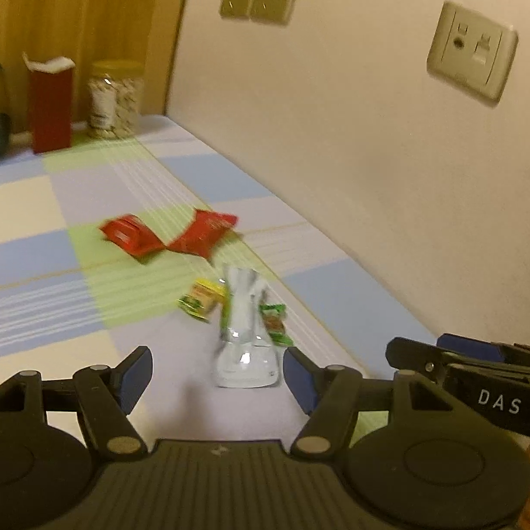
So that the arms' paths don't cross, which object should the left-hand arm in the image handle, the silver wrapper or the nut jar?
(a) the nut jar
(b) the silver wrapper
a
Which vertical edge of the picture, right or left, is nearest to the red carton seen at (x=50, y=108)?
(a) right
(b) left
b
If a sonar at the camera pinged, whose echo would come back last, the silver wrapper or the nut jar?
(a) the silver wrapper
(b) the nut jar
b
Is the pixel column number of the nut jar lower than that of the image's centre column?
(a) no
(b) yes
b
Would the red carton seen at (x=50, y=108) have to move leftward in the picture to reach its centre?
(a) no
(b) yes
a
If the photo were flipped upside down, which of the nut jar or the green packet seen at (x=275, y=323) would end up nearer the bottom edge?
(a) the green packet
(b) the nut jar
b
